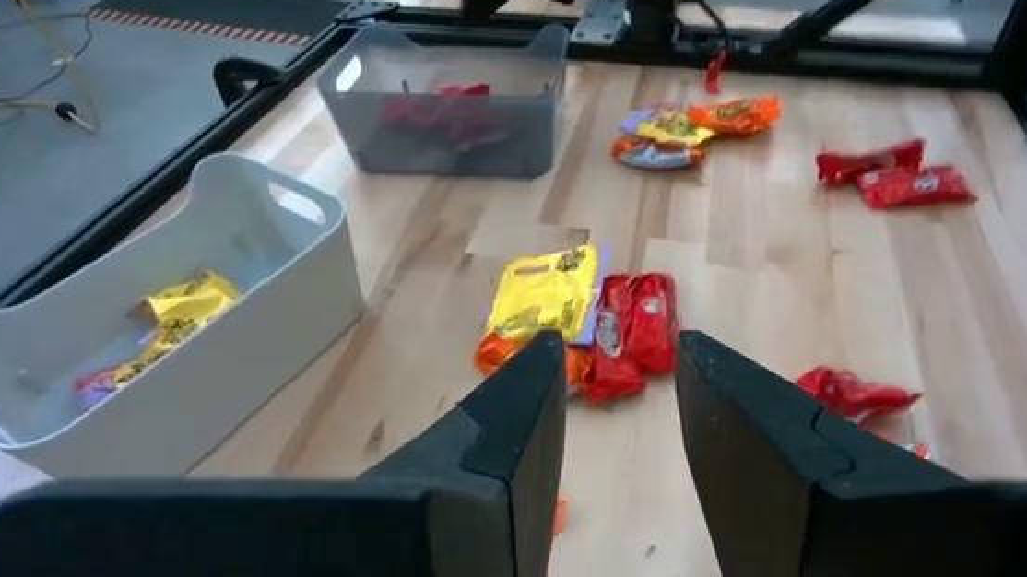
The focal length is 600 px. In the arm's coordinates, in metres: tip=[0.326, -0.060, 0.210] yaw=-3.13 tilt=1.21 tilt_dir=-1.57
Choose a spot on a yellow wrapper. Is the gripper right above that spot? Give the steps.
Yellow wrapper: pixel (548, 282)
Where the gripper would land: below the image
Error right in the image ≈ -0.020 m
Error up in the image ≈ 0.213 m
Image right, in the arm's axes = (cos(yaw), sin(yaw)) = (cos(-3.13), sin(-3.13)) = (-1.000, -0.012)
Image up, in the arm's axes = (-sin(yaw), cos(yaw)) = (0.012, -1.000)
Move = error right × image right + error up × image up = -0.020 × (-1.000, -0.012) + 0.213 × (0.012, -1.000) = (0.023, -0.213) m
New position = tip + move = (0.326, -0.060) + (0.023, -0.213) = (0.349, -0.273) m
Distance to move = √(0.023² + (-0.213)²) = 0.214 m
Lined up (within 0.02 m)? 0.214 ≥ 0.02, so no
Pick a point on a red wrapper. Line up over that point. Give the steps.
Red wrapper: pixel (839, 164)
Where the gripper would land: below the image
Error right in the image ≈ 0.215 m
Error up in the image ≈ 0.345 m
Image right, in the arm's axes = (cos(yaw), sin(yaw)) = (cos(-3.13), sin(-3.13)) = (-1.000, -0.012)
Image up, in the arm's axes = (-sin(yaw), cos(yaw)) = (0.012, -1.000)
Move = error right × image right + error up × image up = 0.215 × (-1.000, -0.012) + 0.345 × (0.012, -1.000) = (-0.211, -0.348) m
New position = tip + move = (0.326, -0.060) + (-0.211, -0.348) = (0.115, -0.408) m
Distance to move = √((-0.211)² + (-0.348)²) = 0.407 m
Lined up before the move (within 0.02 m)? 0.407 ≥ 0.02, so no
